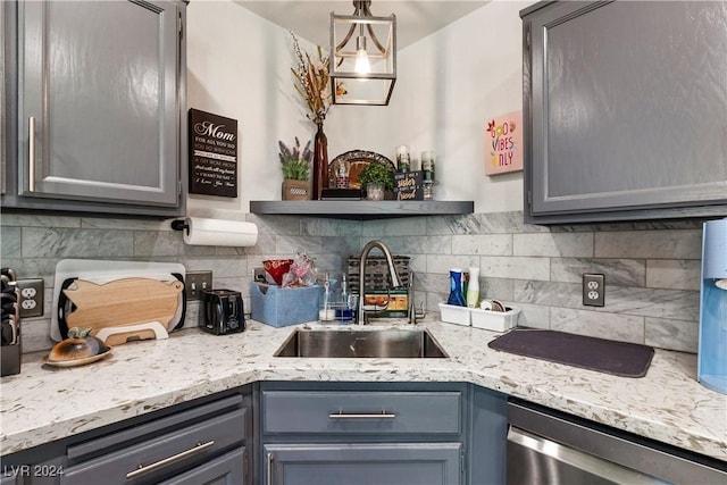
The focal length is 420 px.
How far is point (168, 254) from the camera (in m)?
1.42
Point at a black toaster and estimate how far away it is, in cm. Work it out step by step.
Pixel: (222, 311)
Edges: (203, 290), (237, 331)
Size in the image = √((237 - 203)² + (331 - 290)²) = 53 px
True size ≈ 17.5 cm
Depth = focal length · true size / size in the image = 420 · 17.5 / 53 = 138.7 cm
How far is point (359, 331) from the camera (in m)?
1.49
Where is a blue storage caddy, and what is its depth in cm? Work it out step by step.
Pixel: (284, 303)
Edges: (250, 303), (319, 304)
Size in the image = √((319 - 250)² + (304 - 303)²) = 69 px
True size ≈ 24.7 cm
Depth = focal length · true size / size in the image = 420 · 24.7 / 69 = 150.3 cm
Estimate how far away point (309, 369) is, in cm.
108.8
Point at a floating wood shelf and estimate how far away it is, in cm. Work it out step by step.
Pixel: (359, 209)
Edges: (250, 207), (473, 209)
Size in the image = √((473 - 250)² + (209 - 207)²) = 223 px
True size ≈ 81.0 cm
Depth = focal length · true size / size in the image = 420 · 81.0 / 223 = 152.6 cm
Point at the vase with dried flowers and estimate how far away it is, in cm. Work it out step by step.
Pixel: (316, 106)
Edges: (293, 32), (319, 198)
Size in the image = √((319 - 293)² + (198 - 32)²) = 168 px
True size ≈ 69.6 cm
Depth = focal length · true size / size in the image = 420 · 69.6 / 168 = 174.0 cm
